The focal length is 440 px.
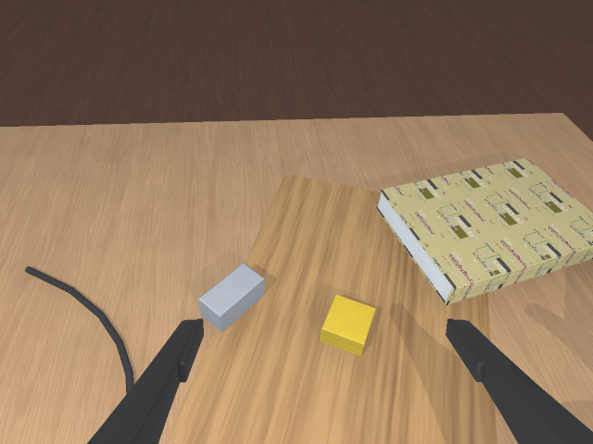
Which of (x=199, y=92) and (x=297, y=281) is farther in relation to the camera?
(x=199, y=92)

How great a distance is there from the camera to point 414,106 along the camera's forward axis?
8.268 feet

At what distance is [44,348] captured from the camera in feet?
1.17

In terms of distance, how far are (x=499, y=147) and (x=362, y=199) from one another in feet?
0.76

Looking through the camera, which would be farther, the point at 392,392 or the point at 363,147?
the point at 363,147

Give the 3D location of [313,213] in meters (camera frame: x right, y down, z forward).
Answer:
(0.019, -0.010, 0.485)

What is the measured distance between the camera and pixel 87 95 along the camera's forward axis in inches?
95.41

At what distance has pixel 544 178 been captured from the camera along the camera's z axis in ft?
1.66

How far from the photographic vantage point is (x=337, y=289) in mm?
413

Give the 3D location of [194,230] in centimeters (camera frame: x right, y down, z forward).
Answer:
(-10.7, 0.9, 45.7)

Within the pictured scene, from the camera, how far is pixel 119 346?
0.35m

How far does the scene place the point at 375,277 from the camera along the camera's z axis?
0.42 m

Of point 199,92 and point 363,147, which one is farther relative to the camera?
point 199,92

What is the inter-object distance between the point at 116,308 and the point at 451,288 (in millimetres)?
300

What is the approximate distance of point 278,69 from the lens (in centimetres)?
275.9

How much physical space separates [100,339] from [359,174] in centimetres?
33.6

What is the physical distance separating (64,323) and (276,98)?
7.478 feet
